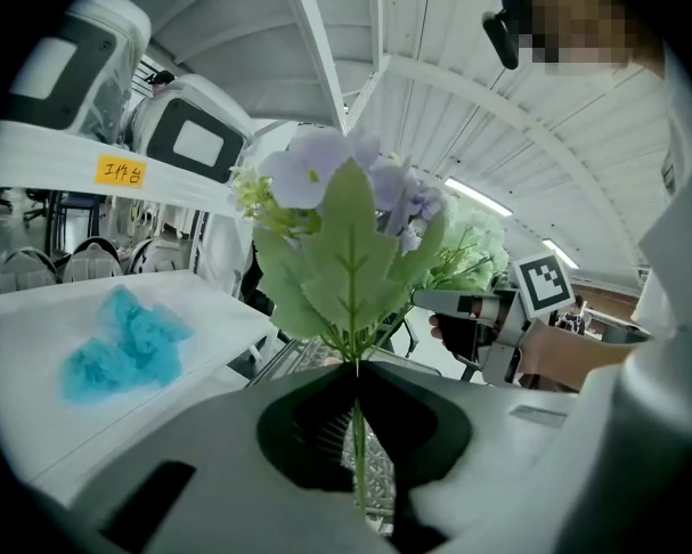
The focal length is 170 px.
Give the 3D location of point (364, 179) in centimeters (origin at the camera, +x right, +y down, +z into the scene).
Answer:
(0.9, -5.1, 8.3)

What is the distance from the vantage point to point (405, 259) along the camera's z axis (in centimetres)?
10.0

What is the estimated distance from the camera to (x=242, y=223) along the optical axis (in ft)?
2.833

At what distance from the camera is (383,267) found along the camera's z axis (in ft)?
0.300

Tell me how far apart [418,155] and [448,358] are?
10.879 ft

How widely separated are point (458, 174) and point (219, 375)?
3.748 m

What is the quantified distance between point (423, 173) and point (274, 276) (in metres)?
3.668

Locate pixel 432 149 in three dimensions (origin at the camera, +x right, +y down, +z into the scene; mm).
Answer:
(1291, -1935, 2097)

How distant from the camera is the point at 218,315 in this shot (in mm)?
563

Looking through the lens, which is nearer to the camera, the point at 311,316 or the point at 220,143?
the point at 311,316

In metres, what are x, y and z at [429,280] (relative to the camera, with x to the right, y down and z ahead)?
(0.107, 0.005, 0.208)

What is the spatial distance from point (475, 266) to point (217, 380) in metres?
1.073

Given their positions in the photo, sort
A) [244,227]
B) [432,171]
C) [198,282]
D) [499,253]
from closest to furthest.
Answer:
[499,253] → [198,282] → [244,227] → [432,171]

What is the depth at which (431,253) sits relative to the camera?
9.9 centimetres

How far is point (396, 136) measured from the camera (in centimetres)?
214.1

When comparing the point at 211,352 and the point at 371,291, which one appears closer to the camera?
the point at 371,291

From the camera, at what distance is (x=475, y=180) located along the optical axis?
2220mm

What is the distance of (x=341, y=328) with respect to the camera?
10.0 cm

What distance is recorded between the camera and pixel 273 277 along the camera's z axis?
0.104 m

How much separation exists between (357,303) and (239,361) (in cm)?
120.4

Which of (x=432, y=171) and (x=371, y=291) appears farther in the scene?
(x=432, y=171)

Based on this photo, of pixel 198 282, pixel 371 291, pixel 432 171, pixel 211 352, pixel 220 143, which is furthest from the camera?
pixel 432 171
